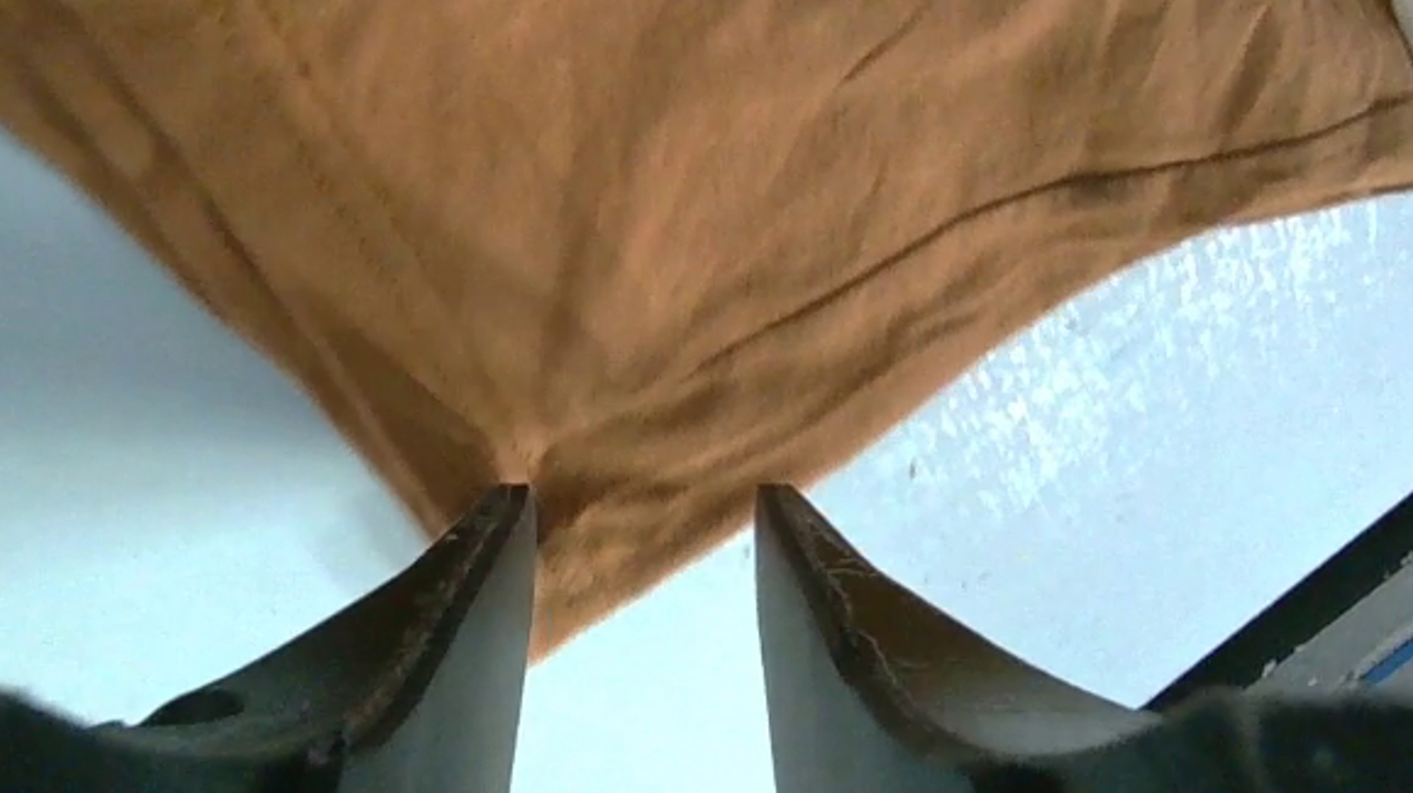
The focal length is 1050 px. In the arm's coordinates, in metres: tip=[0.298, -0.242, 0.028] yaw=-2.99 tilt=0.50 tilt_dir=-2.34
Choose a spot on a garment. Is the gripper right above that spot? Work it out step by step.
Garment: at (625, 106)
Spot straight below the gripper: (614, 469)
Error right in the picture: about 0.003 m
Error up in the picture: about 0.055 m
Picture right, in the arm's axes = (cos(yaw), sin(yaw)) = (cos(-2.99), sin(-2.99)) = (-0.989, -0.151)
Picture up, in the arm's axes = (-sin(yaw), cos(yaw)) = (0.151, -0.989)
Move = error right * picture right + error up * picture up = 0.003 * (-0.989, -0.151) + 0.055 * (0.151, -0.989) = (0.005, -0.055) m
Goal = tip + move = (0.298, -0.242) + (0.005, -0.055) = (0.303, -0.297) m
Distance to move = sqrt(0.005^2 + (-0.055)^2) = 0.055 m
Lined up (within 0.02 m)? 0.055 >= 0.02, so no
